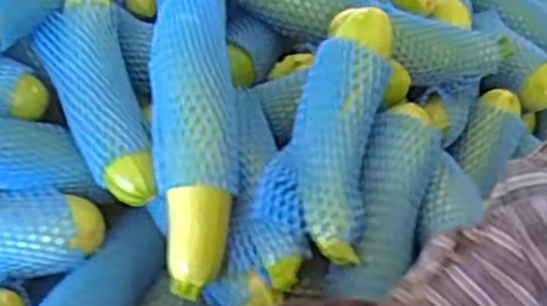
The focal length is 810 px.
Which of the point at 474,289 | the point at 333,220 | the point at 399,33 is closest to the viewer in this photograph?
the point at 474,289

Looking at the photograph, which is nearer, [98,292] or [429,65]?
[98,292]

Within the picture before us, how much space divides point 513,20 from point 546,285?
67.8cm

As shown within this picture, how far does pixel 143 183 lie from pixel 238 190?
7.9 cm

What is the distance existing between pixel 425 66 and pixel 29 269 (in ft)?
1.33

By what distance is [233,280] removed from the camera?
65.0 centimetres

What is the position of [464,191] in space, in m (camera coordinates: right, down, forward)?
(0.170, 0.035, 0.710)

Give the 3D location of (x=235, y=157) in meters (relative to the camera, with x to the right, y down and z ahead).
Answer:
(-0.030, 0.004, 0.648)

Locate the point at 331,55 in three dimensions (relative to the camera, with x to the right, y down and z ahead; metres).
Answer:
(0.048, -0.081, 0.667)

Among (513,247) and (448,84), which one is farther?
(448,84)

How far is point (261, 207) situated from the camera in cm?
64.4

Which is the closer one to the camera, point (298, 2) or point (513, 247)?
point (513, 247)

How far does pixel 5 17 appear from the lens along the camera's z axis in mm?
704

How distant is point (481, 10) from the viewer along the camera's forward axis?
0.98 meters

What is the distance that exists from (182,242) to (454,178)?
0.837 feet

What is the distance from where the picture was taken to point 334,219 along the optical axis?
25.16 inches

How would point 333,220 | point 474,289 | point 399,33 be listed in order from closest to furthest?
1. point 474,289
2. point 333,220
3. point 399,33

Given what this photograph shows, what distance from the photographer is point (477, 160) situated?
0.80 metres

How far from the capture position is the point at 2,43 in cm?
71.3

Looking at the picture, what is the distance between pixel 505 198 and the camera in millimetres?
389

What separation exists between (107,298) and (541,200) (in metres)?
0.41

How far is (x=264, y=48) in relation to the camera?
792 mm

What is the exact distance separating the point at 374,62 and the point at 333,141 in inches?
3.01
